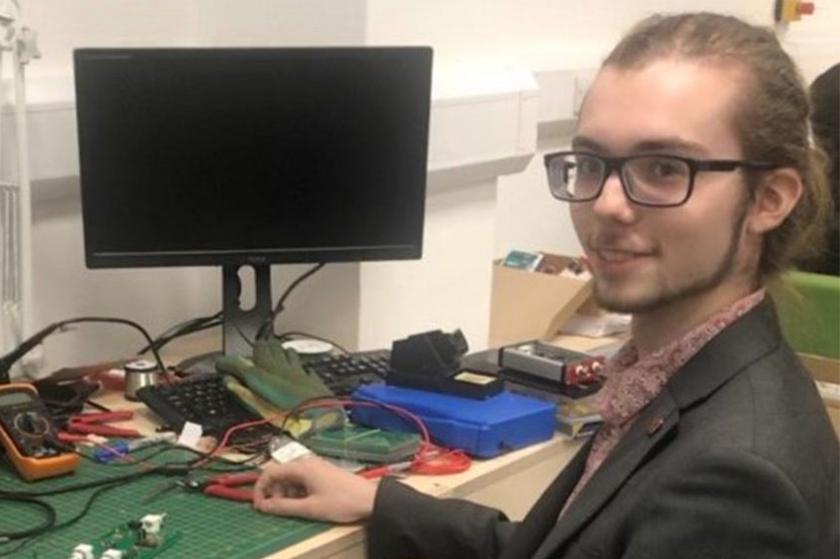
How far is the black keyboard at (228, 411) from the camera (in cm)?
189.6
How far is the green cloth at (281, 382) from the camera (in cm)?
188.2
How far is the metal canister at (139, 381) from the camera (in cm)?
198.9
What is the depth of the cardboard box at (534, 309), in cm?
263.7
